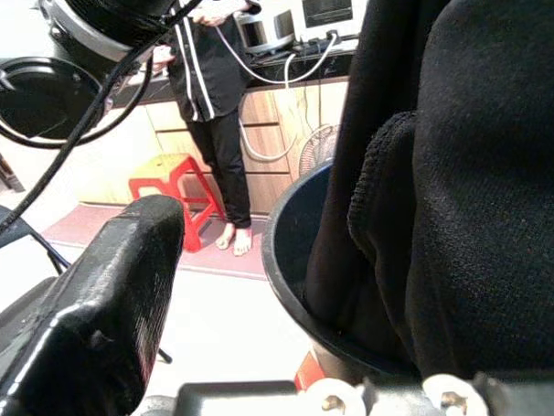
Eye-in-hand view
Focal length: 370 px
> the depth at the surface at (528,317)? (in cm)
7.2 cm
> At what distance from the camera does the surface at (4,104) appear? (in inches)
9.4 in
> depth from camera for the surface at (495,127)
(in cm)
7.5 cm
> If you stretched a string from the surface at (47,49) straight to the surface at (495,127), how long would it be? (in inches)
10.2 in
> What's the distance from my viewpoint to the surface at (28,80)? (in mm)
231 mm
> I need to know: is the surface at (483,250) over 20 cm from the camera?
No
